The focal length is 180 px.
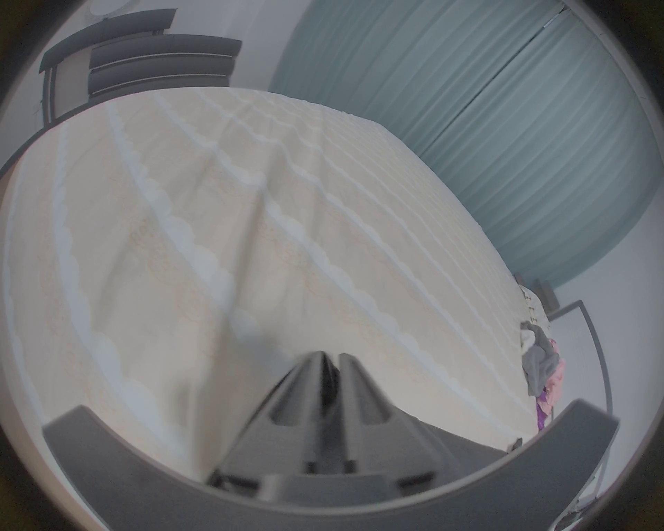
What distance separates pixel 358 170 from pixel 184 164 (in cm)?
24.6

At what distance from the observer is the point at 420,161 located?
2.672 ft

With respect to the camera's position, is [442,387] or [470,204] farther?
[470,204]

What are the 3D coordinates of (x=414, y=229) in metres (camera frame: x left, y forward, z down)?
(-0.134, 0.268, -0.058)

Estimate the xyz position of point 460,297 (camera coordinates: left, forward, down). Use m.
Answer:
(-0.205, 0.243, 0.050)

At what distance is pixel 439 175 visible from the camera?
1.120 m

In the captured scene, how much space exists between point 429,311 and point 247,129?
0.323 meters

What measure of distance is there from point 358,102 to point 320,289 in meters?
1.660

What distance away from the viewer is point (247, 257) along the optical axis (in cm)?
11.1

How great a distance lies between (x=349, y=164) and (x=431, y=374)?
30.6cm

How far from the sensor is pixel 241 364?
3.16 inches

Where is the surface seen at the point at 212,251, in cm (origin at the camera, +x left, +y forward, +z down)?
(7.4, 10.0, -0.9)

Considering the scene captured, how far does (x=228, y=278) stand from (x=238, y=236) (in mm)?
31

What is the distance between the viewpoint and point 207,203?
0.114m

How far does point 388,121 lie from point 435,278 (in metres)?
1.433

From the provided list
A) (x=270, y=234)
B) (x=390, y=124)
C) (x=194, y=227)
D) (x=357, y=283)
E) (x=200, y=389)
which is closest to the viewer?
(x=200, y=389)

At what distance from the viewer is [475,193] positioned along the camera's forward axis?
1045 mm

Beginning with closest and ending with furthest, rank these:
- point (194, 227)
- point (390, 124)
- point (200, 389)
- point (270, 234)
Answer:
1. point (200, 389)
2. point (194, 227)
3. point (270, 234)
4. point (390, 124)

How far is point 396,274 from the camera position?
18.3cm

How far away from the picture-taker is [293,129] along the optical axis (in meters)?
0.246

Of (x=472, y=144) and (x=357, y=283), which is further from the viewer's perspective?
(x=472, y=144)

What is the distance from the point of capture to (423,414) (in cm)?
11.3

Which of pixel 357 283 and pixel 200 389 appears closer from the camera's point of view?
pixel 200 389
